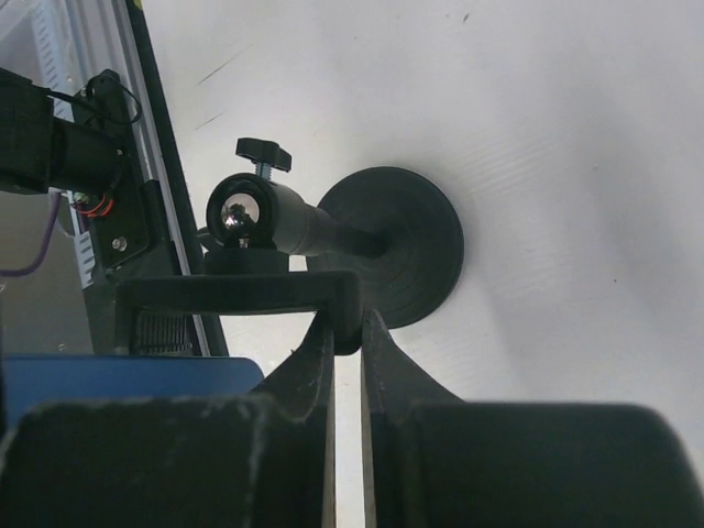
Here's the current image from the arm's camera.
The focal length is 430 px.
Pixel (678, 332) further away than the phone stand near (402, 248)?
nope
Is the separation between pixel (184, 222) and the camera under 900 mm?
yep
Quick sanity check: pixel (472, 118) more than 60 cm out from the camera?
nope
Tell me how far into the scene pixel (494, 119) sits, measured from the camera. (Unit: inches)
11.0 in
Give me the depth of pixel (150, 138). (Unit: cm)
41.6 cm
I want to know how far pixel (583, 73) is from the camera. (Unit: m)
0.258 m
